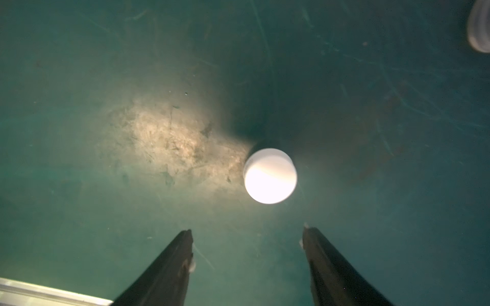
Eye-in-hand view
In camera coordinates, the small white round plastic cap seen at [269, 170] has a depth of 12.7 cm.
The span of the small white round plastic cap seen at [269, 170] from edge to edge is 3.9 cm.
